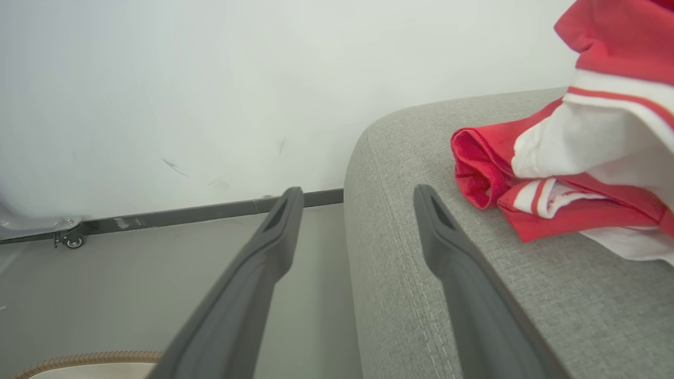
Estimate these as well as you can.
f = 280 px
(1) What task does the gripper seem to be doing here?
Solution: Picking up or handling clothing
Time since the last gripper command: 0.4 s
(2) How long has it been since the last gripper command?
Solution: 0.4 s
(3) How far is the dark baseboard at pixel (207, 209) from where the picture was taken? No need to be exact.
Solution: 758 mm
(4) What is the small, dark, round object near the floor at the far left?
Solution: It is a small caster wheel.
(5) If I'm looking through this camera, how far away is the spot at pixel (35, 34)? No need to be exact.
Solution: 483 mm
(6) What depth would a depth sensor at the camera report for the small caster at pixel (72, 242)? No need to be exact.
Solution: 726 mm
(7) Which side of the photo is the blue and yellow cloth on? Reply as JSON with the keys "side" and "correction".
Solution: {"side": "right", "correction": "The cloth is red and white, not blue and yellow."}
